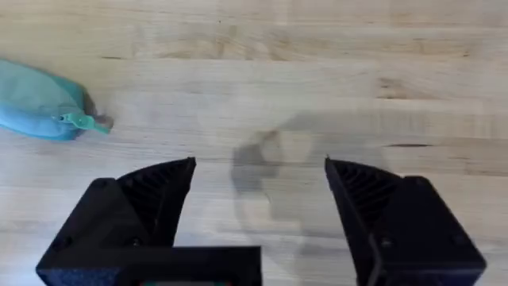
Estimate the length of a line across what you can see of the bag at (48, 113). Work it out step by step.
Physical size: about 7.9 cm
Edge pixels: (42, 137), (60, 77)
Size in pixels = sqrt((60 - 42)^2 + (137 - 77)^2) = 63 px
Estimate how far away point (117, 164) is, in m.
0.390
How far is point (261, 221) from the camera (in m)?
0.375
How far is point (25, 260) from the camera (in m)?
0.399
